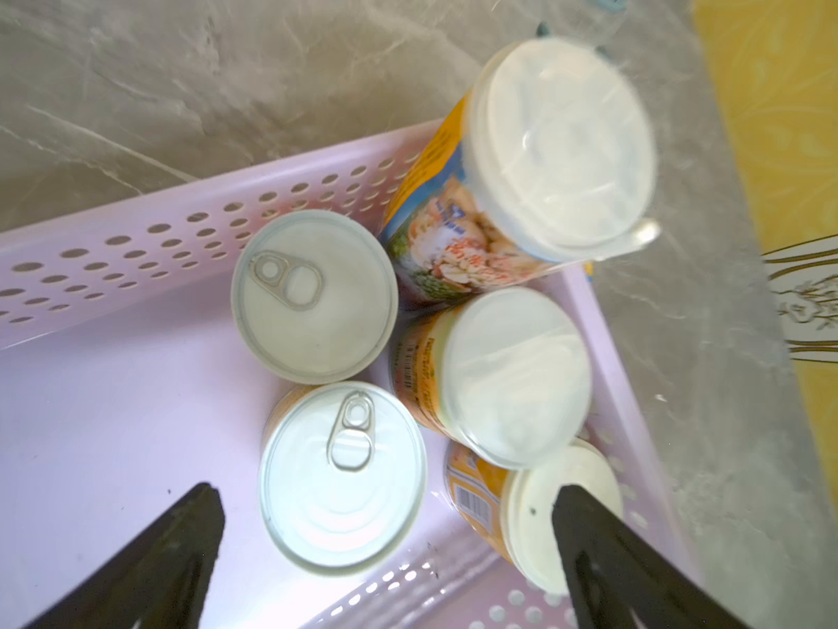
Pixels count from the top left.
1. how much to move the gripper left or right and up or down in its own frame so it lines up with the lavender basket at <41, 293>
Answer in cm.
left 14.1 centimeters and up 2.7 centimeters
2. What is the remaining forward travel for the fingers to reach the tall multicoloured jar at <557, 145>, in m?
0.050 meters
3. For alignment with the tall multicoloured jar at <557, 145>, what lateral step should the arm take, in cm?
right 5.2 centimeters
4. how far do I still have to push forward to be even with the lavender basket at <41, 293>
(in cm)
6.9 centimeters
